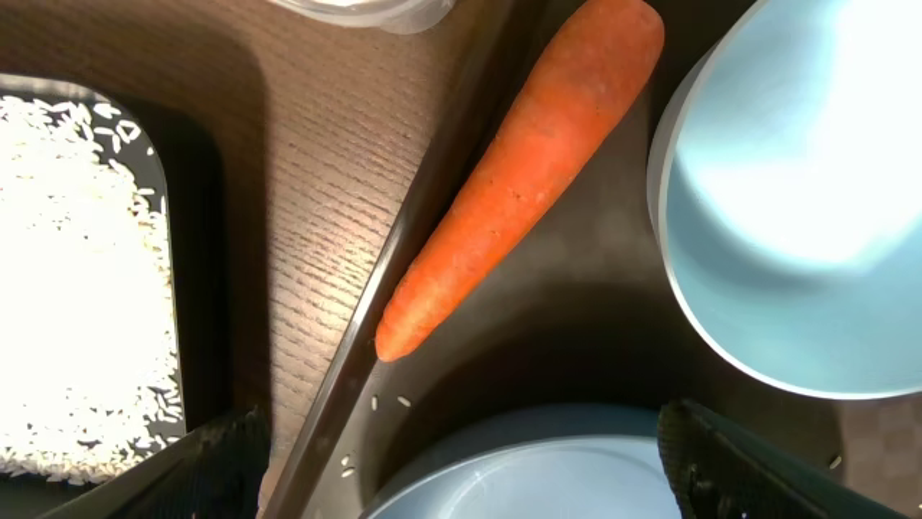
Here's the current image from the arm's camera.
in my own camera frame should I move up or down so I'm pointing straight at the light-blue cup at (785, 192)
=> Needs to go up.
if the hand moves 2.9 centimeters straight ahead, does it still fall short of the short orange carrot at (594, 69)
=> Yes
In the wrist camera, up or down from the end effector centerline, how far is the short orange carrot at (594, 69)? Measure in centimeters.
=> That's 6.3 centimeters up, gripper frame.
What's the approach distance from the fingertips to the light-blue cup at (785, 192)? Measure in centimeters.
=> That'd be 8.3 centimeters.
Side offset from my fingertips to the short orange carrot at (594, 69)? Measure in centimeters.
=> It's 3.6 centimeters to the right.
How far do I shift left or right to line up with the light-blue cup at (785, 192)? Measure in centimeters.
=> About 11.1 centimeters to the right.
